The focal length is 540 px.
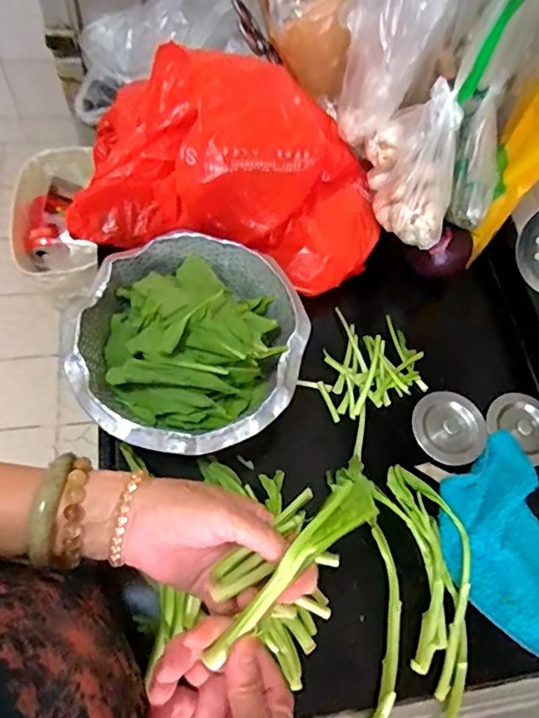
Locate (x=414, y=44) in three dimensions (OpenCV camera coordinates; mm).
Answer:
(139, -301, 520)

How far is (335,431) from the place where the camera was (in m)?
0.62

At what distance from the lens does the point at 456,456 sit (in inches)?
25.02

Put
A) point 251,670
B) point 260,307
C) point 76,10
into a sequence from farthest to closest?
point 76,10
point 260,307
point 251,670

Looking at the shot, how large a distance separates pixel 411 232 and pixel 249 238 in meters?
0.18

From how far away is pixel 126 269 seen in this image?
0.60 metres

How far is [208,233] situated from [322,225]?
0.14 metres

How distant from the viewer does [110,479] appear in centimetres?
37.3

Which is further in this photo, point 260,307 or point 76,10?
point 76,10

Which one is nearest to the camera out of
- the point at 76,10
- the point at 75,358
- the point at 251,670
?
the point at 251,670

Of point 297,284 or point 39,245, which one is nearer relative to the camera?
point 297,284

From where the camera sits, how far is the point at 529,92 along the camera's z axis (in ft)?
1.96

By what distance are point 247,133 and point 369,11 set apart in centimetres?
19.5

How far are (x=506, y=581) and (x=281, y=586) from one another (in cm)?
34.0

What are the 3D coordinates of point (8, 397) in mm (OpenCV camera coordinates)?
(-705, 104, 1468)

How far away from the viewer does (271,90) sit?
1.684 ft

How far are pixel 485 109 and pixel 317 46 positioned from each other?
21.9cm

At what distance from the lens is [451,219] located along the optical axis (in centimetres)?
64.4

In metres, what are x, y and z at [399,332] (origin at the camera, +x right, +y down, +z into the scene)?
(0.166, -0.034, 0.694)

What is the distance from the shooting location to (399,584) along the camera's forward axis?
0.57 m

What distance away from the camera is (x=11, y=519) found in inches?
13.67

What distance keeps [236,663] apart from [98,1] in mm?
904

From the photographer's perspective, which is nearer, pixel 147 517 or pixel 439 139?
pixel 147 517
